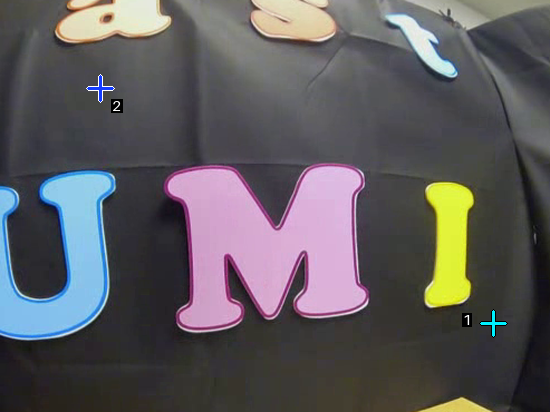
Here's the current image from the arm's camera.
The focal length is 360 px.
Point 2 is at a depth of fifty-eight centimetres.
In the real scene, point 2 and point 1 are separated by one hundred eight centimetres, point to point.
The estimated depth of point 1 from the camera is seventy-eight centimetres.
